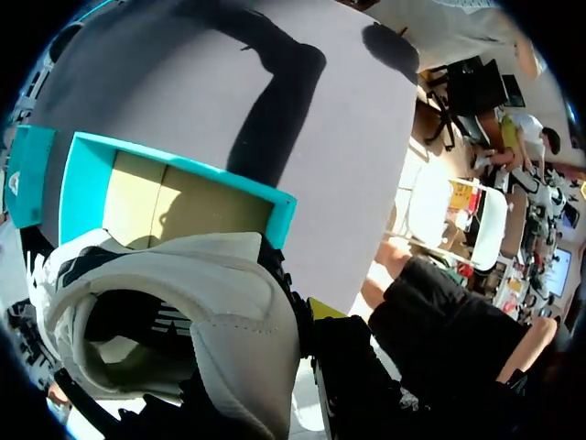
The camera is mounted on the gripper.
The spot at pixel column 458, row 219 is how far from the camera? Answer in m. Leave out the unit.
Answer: 1.085
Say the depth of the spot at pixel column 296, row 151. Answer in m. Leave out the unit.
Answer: 0.329
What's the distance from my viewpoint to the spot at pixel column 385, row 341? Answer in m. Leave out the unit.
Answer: 0.518
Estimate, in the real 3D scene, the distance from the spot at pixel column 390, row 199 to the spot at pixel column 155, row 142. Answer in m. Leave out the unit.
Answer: 0.495
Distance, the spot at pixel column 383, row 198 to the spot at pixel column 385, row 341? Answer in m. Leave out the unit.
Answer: 0.492
